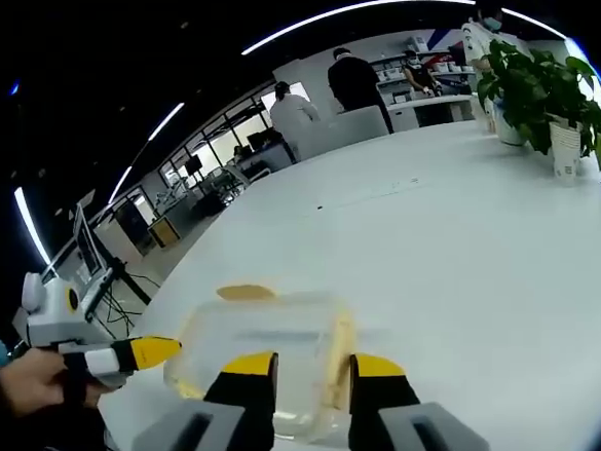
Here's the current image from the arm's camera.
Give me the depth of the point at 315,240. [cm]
35.8 centimeters
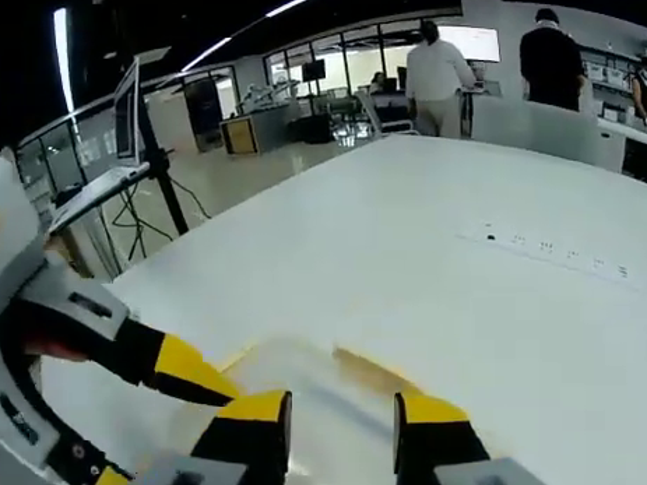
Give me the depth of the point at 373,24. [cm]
360.7 centimeters
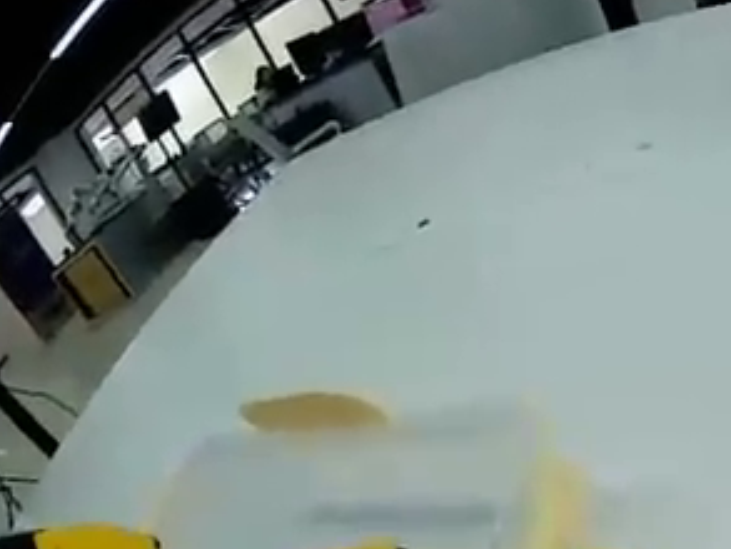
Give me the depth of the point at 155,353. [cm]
60.9 centimeters
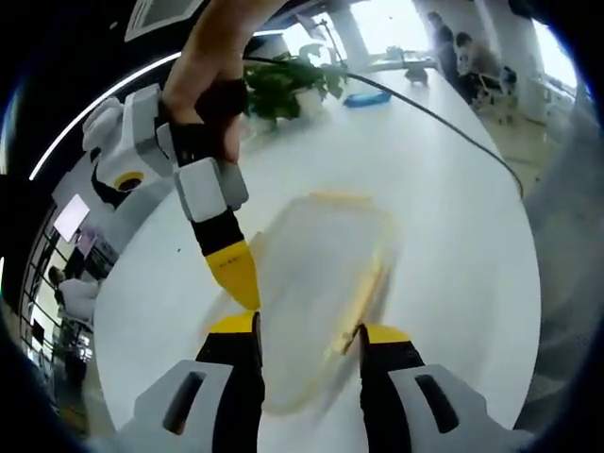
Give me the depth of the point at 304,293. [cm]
20.3 centimeters
